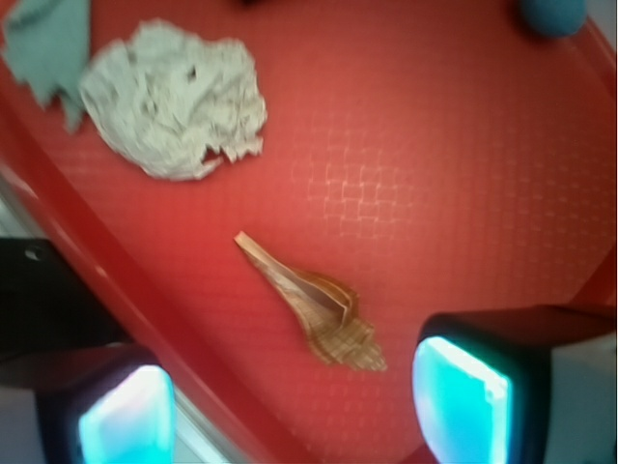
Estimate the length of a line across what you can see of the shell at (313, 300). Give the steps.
Physical size ≈ 2.4 cm
Opposite edges: (294, 314), (338, 283)
Apparent size = sqrt((338 - 294)^2 + (314 - 283)^2) = 54 px
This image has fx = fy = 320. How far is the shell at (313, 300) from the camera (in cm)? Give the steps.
Depth = focal length * physical size / apparent size = 320 * 2.4 / 54 = 14.2 cm
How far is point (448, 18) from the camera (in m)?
0.16
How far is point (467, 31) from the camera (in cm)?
15.9
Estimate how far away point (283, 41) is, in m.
0.15
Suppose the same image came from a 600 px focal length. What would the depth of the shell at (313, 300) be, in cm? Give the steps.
Depth = focal length * physical size / apparent size = 600 * 2.4 / 54 = 26.7 cm
